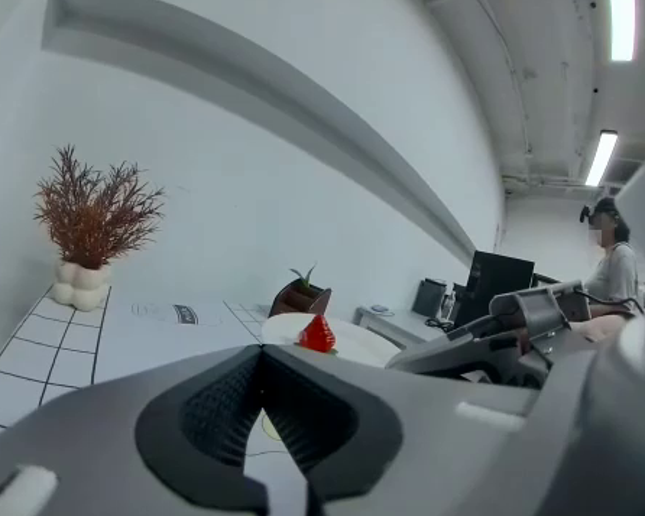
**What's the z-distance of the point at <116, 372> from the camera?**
17.1 cm

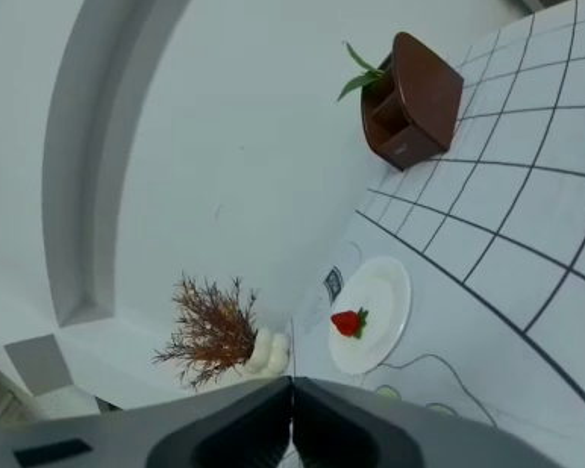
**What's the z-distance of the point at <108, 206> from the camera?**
55.3 cm

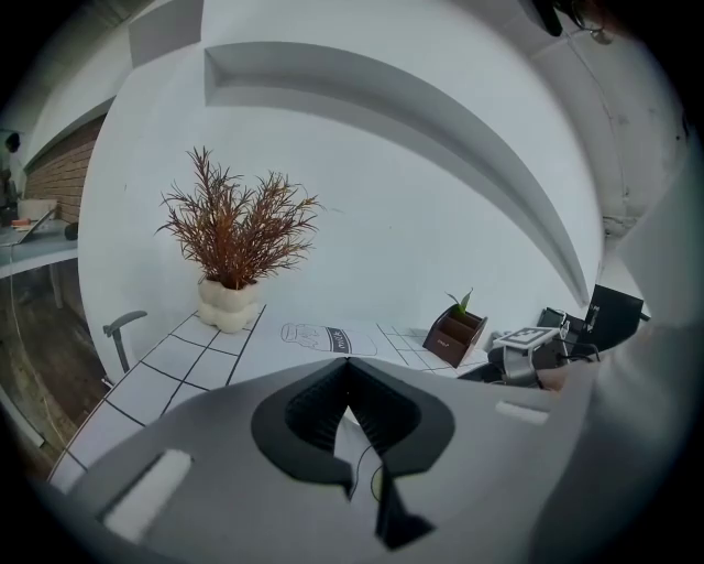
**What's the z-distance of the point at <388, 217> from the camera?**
48.1 cm

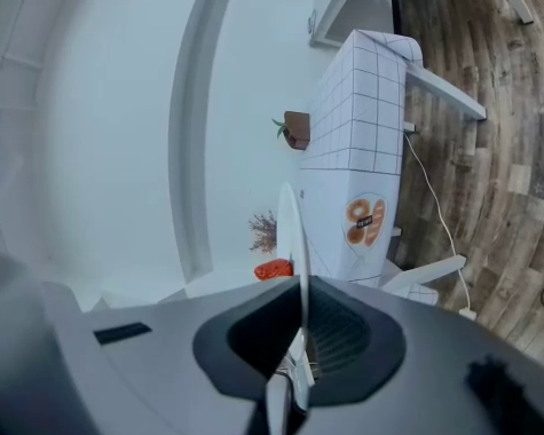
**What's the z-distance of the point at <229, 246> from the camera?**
115.6 cm

